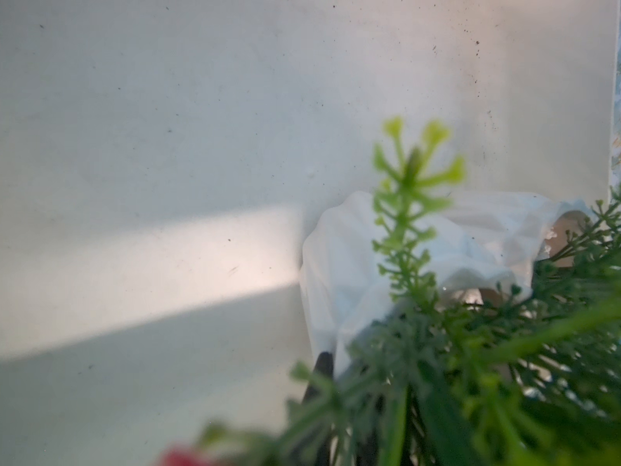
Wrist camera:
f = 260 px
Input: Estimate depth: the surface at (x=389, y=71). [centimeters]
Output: ~16.5 cm.
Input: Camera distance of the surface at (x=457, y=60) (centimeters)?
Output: ~18.4 cm.
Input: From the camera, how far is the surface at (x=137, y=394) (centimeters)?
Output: ~14.0 cm.
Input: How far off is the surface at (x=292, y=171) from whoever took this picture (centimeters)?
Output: ~15.2 cm.
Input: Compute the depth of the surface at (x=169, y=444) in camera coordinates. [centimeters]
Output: ~14.8 cm.
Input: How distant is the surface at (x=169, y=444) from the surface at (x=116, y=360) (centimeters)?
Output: ~5.1 cm.
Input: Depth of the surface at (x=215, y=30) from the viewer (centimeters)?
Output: ~12.9 cm.
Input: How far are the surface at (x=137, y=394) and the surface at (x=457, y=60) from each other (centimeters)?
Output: ~28.2 cm.
